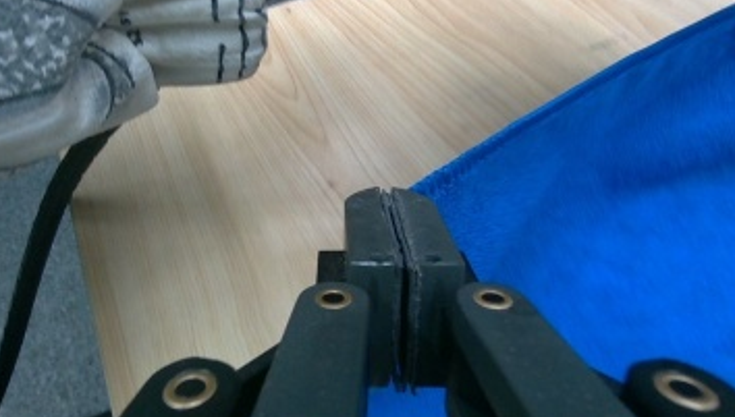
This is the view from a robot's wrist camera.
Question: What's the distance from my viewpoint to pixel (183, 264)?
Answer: 194 millimetres

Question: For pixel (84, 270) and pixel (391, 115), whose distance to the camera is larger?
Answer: pixel (391, 115)

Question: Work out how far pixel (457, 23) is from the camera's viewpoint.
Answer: 301 millimetres

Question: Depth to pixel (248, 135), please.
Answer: 240 millimetres

